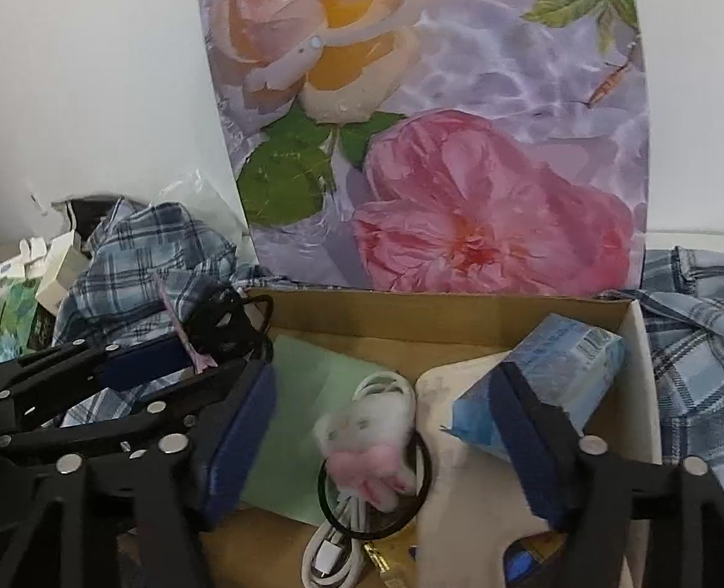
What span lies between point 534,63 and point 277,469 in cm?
23.3

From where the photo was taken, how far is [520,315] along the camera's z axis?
181mm

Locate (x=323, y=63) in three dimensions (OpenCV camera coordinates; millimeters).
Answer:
(-25, -141, 207)

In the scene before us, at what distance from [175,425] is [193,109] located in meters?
0.328

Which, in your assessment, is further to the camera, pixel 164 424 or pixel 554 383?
pixel 554 383

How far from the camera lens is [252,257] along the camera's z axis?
0.376 metres

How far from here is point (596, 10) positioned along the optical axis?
0.394 feet

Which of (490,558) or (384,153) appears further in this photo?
(384,153)

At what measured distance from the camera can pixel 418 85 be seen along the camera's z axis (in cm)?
18.8

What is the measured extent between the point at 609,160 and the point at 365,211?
153 millimetres

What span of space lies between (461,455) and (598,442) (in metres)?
0.077

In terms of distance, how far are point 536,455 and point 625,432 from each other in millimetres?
93

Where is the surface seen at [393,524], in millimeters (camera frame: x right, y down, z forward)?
(11, 92, 134)

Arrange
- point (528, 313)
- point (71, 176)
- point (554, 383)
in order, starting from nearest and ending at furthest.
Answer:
point (554, 383) < point (528, 313) < point (71, 176)

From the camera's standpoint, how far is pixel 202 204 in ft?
1.290

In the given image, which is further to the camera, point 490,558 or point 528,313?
point 528,313

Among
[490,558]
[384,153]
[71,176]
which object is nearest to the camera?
[490,558]

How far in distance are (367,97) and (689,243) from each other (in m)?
0.256

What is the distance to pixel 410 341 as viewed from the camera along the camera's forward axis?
0.731ft

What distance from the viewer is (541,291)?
213 mm

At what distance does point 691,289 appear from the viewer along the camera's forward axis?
0.553ft

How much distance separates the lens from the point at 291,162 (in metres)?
0.259

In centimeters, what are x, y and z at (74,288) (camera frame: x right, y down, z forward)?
(-26.9, 0.0, 28.9)
